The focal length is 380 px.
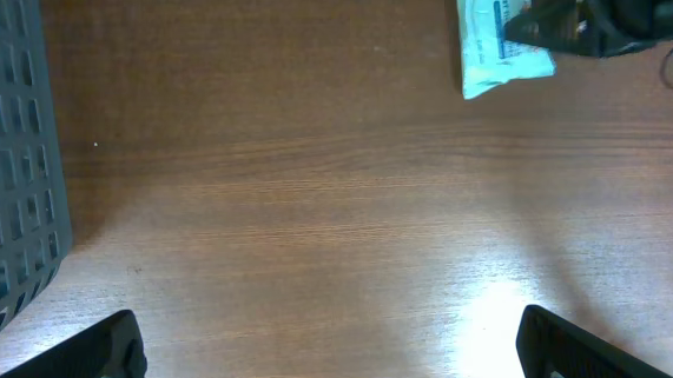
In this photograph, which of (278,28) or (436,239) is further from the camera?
(436,239)

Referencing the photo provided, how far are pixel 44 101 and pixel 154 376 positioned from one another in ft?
0.958

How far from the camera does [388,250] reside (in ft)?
1.322

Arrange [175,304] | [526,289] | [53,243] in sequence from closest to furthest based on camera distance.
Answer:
[53,243] → [175,304] → [526,289]

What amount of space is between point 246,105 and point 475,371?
1.268ft

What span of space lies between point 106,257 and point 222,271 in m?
0.114

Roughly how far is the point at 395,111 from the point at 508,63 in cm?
11.5

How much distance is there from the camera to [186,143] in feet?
1.201

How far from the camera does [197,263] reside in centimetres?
38.6

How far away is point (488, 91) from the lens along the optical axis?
386 millimetres

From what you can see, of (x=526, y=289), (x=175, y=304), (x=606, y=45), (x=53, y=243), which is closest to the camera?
(x=606, y=45)

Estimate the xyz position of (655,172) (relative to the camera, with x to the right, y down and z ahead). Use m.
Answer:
(0.350, -0.018, 0.418)

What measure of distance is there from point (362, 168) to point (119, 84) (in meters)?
0.242

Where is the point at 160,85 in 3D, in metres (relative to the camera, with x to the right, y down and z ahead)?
(-0.164, -0.097, 0.355)

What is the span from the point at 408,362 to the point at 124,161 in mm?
365

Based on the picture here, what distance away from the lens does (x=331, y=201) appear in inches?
15.30

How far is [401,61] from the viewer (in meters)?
0.373

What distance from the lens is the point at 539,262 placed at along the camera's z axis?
1.385 ft

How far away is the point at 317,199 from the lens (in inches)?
15.23

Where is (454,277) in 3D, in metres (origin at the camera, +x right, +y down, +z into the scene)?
(0.128, 0.096, 0.415)

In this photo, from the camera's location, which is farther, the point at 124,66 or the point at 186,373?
the point at 186,373

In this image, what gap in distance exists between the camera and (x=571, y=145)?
40.4 centimetres
